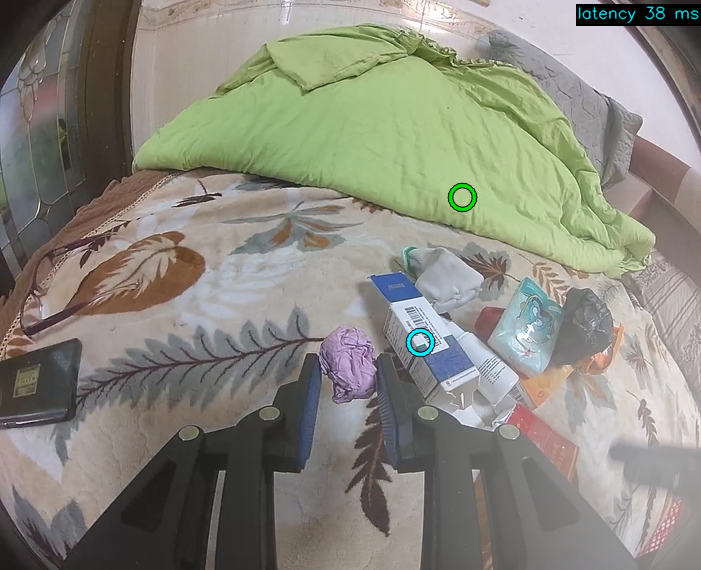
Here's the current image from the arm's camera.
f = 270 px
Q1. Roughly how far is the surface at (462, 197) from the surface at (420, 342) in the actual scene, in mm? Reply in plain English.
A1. roughly 325 mm

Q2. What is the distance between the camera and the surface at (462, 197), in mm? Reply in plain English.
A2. That's 395 mm.

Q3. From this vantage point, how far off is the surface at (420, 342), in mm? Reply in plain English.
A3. 169 mm.

